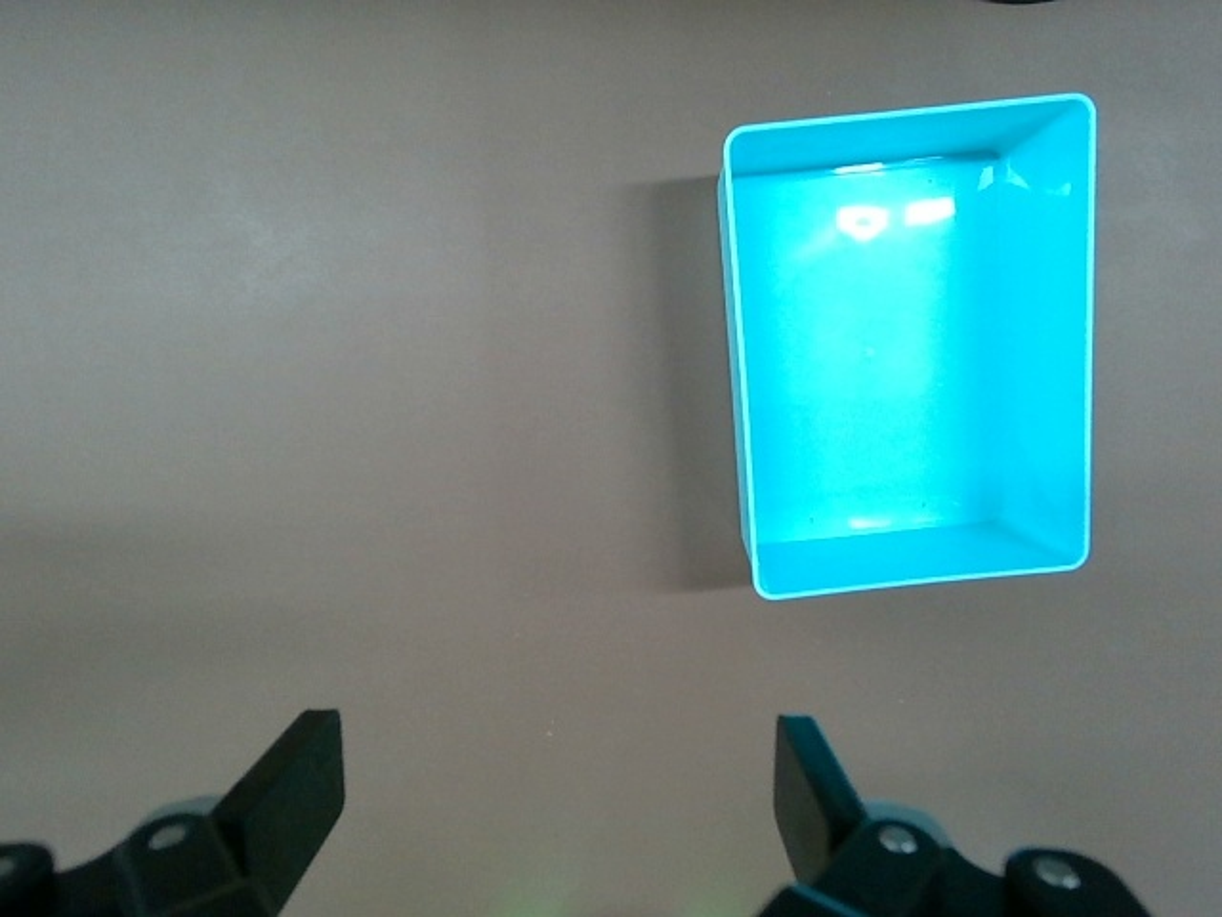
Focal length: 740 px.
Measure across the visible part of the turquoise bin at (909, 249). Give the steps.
Actual size ≈ 32.3 cm
Edges: (904, 111), (936, 582)
Size in pixels = √((936 - 904)² + (582 - 111)²) = 472 px
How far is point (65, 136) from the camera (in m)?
0.564
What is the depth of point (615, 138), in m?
0.567
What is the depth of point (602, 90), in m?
0.560
